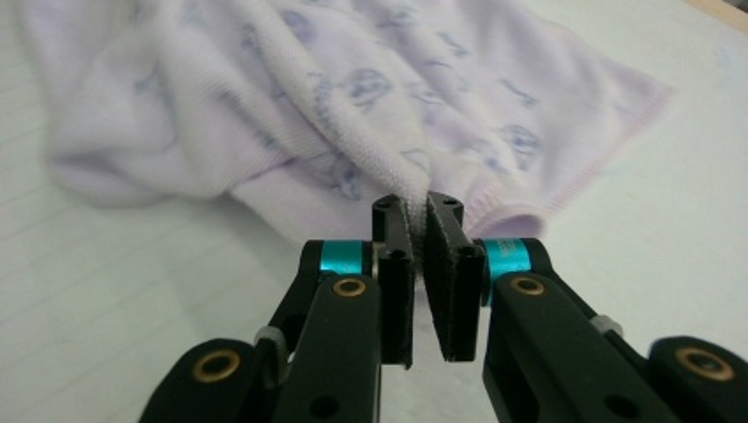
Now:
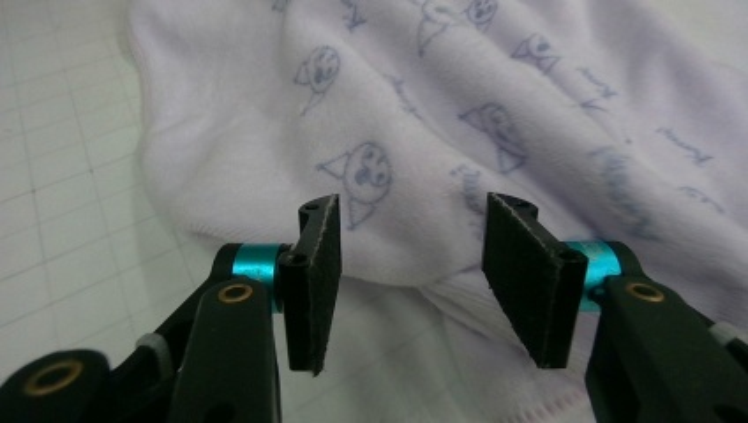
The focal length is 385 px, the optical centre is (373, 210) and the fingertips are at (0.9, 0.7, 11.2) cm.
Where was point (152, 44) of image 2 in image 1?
[42, 25]
